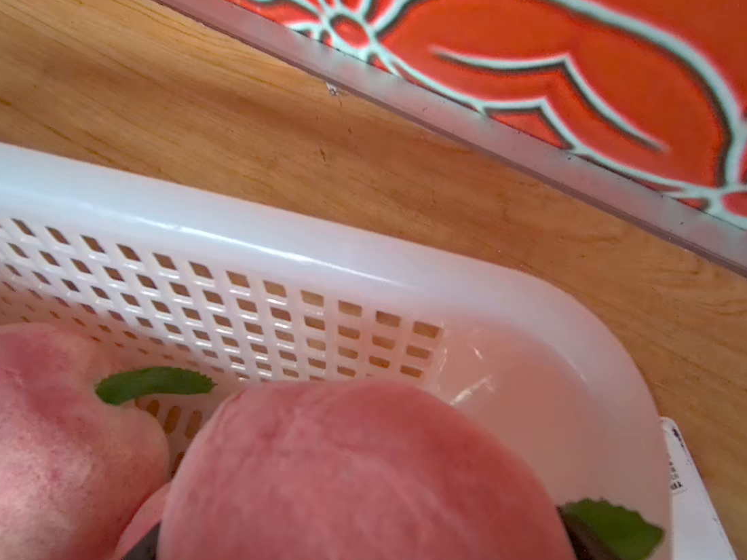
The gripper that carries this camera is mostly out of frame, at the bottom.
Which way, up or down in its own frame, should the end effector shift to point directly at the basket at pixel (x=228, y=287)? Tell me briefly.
You'd move up.
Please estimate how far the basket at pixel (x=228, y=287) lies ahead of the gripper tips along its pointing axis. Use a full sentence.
The along-axis distance from the fingertips to the basket works out to 5.2cm.
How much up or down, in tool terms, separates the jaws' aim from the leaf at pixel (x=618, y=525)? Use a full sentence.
Seen from the wrist camera, the leaf at pixel (x=618, y=525) sits off the gripper axis vertically, at 0.6cm up.
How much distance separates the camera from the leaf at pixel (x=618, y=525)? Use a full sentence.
The leaf at pixel (x=618, y=525) appears at a camera distance of 9.2cm.
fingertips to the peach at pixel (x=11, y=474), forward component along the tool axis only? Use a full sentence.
The peach at pixel (x=11, y=474) lies ahead of the gripper tips, along the gripper axis, by 2.4cm.
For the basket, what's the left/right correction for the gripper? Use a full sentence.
Taken left-right from the claw, the basket is located 4.0cm left.
